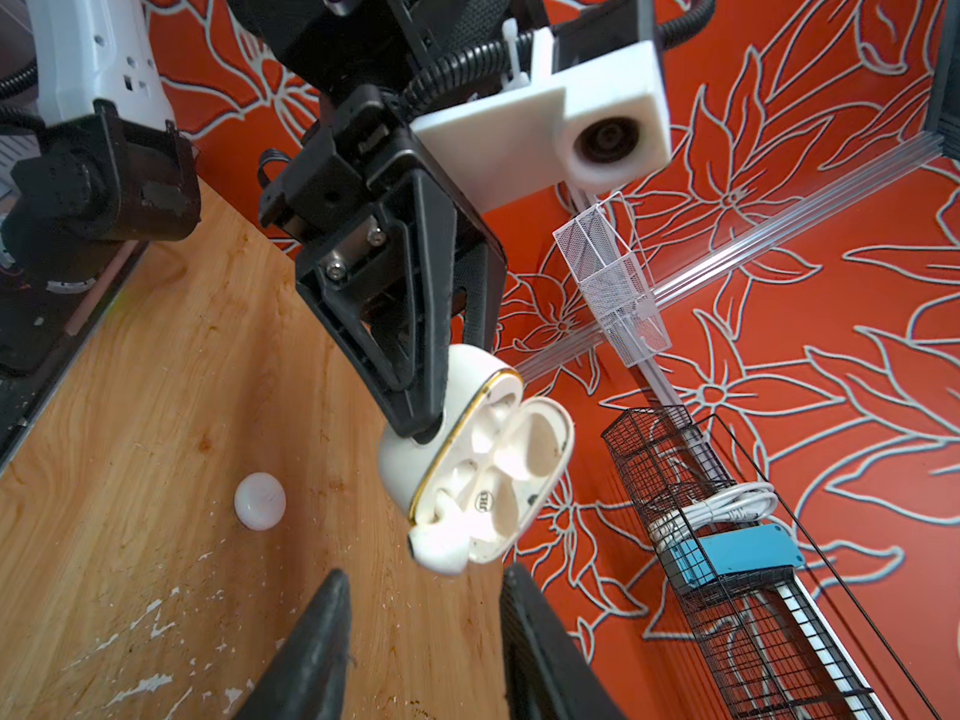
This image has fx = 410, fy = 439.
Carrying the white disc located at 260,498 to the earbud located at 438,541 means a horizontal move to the right in the frame.
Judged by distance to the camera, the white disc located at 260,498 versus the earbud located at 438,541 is farther.
